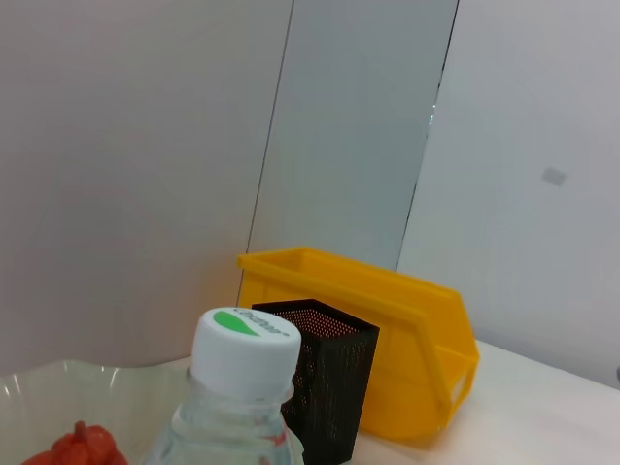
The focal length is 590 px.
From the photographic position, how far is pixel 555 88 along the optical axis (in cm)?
88.5

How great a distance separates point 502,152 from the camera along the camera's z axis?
3.027 ft

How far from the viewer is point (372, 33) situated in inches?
29.46

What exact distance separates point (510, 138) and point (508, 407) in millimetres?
435

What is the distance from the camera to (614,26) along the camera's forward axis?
84.7cm

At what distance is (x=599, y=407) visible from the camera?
0.715 meters

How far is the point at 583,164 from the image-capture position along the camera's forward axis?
2.870 ft

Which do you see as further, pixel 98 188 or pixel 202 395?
pixel 98 188

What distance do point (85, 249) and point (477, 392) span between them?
0.459 metres

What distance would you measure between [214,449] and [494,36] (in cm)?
88.1

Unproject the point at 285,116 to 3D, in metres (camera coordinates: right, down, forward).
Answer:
(-0.027, -0.125, 0.640)

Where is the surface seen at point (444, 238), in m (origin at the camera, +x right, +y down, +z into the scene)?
(0.219, 0.010, 0.970)

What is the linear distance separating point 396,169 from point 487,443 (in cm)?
45.8

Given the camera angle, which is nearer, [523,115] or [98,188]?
[98,188]

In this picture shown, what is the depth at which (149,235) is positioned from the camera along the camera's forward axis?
1.710 ft

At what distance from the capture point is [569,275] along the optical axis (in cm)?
89.0

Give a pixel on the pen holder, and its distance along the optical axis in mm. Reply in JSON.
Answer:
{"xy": [325, 388], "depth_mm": 417}

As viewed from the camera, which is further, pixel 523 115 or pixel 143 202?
pixel 523 115
